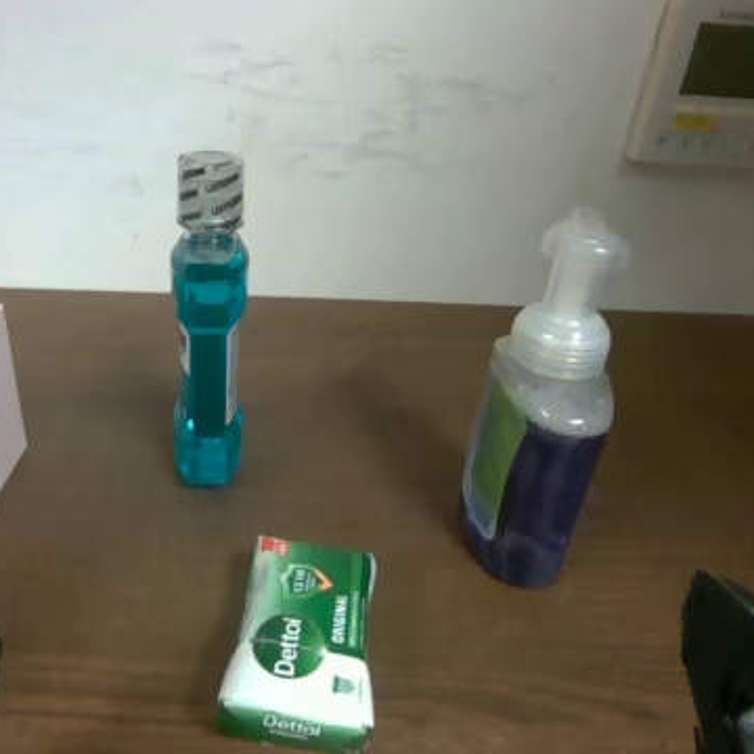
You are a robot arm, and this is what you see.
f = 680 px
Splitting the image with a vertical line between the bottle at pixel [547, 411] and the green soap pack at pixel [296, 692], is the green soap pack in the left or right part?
left

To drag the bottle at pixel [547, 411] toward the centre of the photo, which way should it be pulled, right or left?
left

